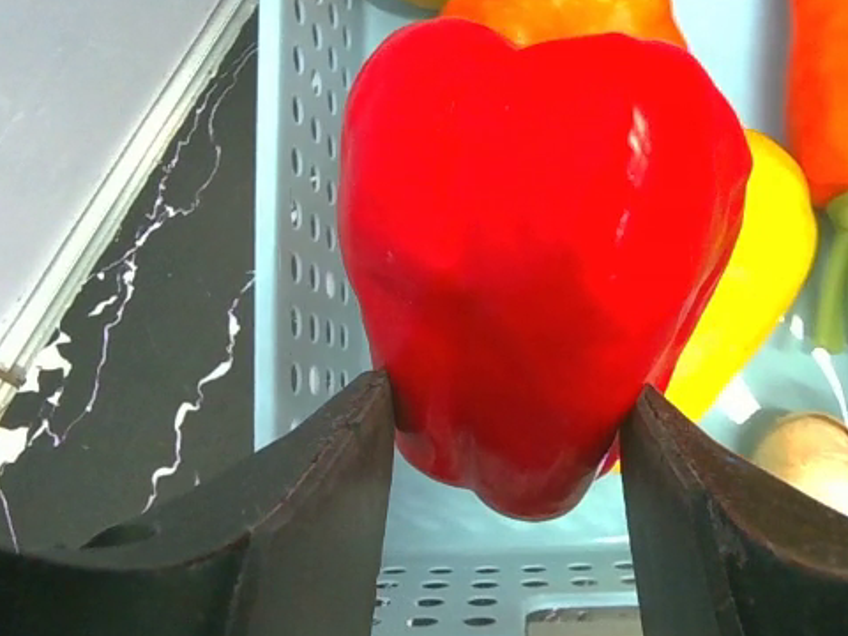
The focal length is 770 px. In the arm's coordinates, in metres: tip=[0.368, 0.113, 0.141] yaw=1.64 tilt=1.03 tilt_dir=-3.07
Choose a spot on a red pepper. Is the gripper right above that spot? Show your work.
Red pepper: pixel (545, 161)
Spot straight below the gripper: (505, 396)
Gap right in the image ≈ 0.006 m
Gap up in the image ≈ 0.029 m
Image right, in the arm's axes = (cos(yaw), sin(yaw)) = (cos(1.64), sin(1.64)) = (-0.069, 0.998)
Image up, in the arm's axes = (-sin(yaw), cos(yaw)) = (-0.998, -0.069)
Move = gap right × image right + gap up × image up = 0.006 × (-0.069, 0.998) + 0.029 × (-0.998, -0.069) = (-0.029, 0.004) m
New position = tip + move = (0.368, 0.113) + (-0.029, 0.004) = (0.339, 0.117) m
Distance to move = √((-0.029)² + 0.004²) = 0.029 m
Lined up (within 0.02 m)? 0.029 ≥ 0.02, so no
